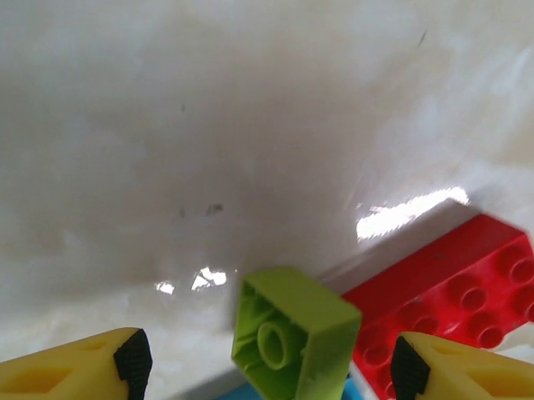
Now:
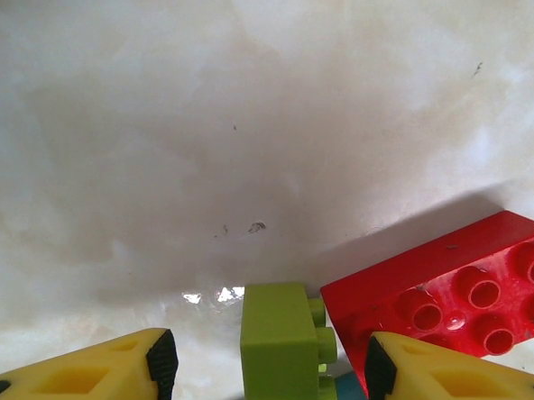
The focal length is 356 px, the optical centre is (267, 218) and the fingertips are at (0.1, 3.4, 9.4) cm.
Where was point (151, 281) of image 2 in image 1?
[111, 272]
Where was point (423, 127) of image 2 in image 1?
[373, 100]
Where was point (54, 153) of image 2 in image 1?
out of view
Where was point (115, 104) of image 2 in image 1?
[52, 91]
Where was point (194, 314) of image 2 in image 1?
[158, 302]
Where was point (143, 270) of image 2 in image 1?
[101, 262]
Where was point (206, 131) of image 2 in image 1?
[152, 114]
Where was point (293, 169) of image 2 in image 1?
[247, 148]
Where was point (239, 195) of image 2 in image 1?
[193, 178]
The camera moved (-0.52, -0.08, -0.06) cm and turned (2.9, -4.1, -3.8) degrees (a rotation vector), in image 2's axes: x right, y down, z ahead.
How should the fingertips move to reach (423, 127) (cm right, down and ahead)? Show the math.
In image 1: (373, 100)
Lens distortion: small
Corrected for the turn = (373, 100) rotated by (-2.9, 4.1, 3.8) degrees = (407, 125)
Shift in x = 407 − 423 = -16 px
Pixels from centre = 407 − 267 = 140 px
Depth = (focal length × move right − pixels from centre × move ahead) ÷ shift = (356 × (-0.52) − 140 × (-0.06)) ÷ (-16) = (-185.12 − (-8.4)) ÷ (-16) = -176.72 ÷ (-16) = 11.0 cm
Right of the camera = (x − centre x) × depth ÷ focal length = (423 − 267) × 11.0 ÷ 356 = 4.8 cm
Down from the camera = (y − centre y) × depth ÷ focal length = (127 − 218) × 11.0 ÷ 356 = -2.8 cm
From the fingertips = (right, down, depth) − fingertips = (4.8, -2.8, 11.0) − (0.1, 3.4, 9.4) = (4.7, -6.2, 1.6) cm
Between the fingers? no
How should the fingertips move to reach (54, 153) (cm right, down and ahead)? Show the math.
In image 1: out of view, so can't triangulate
Depth ≈ 10.3 cm
Right of the camera = (x − centre x) × depth ÷ focal length = (54 − 267) × 10.3 ÷ 356 = -6.2 cm
Down from the camera = (y − centre y) × depth ÷ focal length = (153 − 218) × 10.3 ÷ 356 = -1.9 cm
From the fingertips = (right, down, depth) − fingertips = (-6.2, -1.9, 10.3) − (0.1, 3.4, 9.4) = (-6.3, -5.3, 0.9) cm
Between the fingers? no
